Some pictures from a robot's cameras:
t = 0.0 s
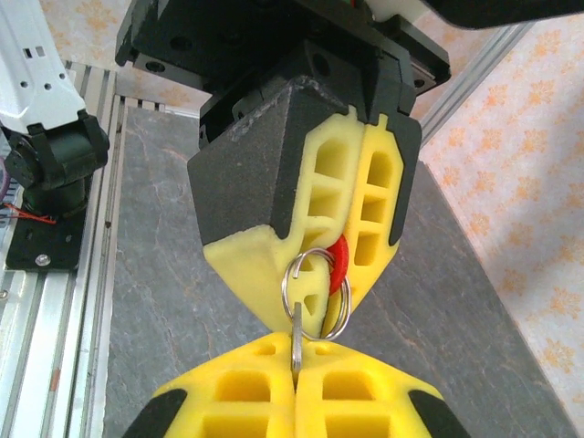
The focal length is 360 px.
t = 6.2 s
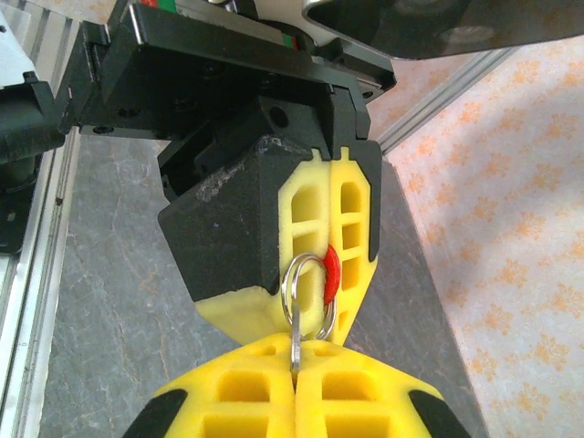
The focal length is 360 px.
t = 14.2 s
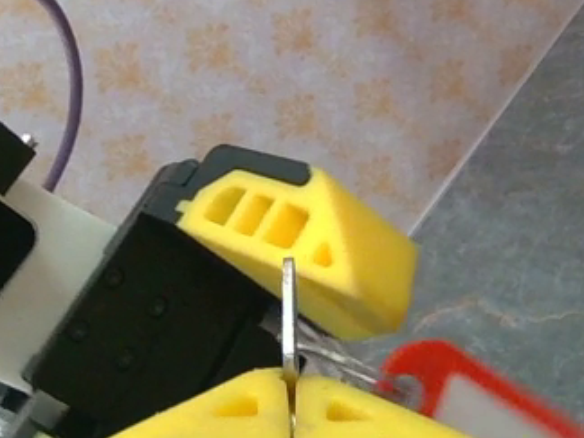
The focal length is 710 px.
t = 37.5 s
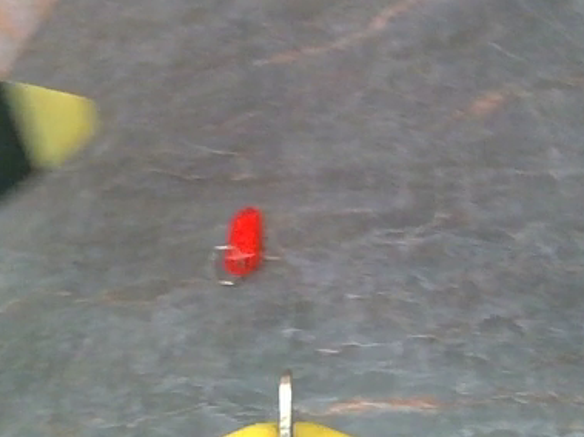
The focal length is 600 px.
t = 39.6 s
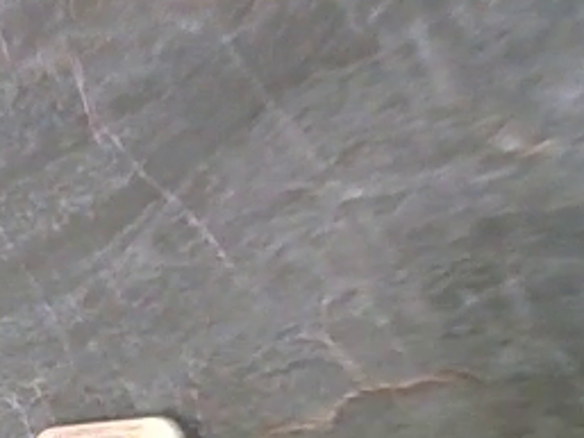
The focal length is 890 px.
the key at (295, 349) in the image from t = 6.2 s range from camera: 3 inches
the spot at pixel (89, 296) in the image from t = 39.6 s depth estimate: 4 inches
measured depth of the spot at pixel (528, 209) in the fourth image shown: 11 inches
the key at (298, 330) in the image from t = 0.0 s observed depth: 3 inches
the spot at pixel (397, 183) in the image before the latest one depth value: 13 inches
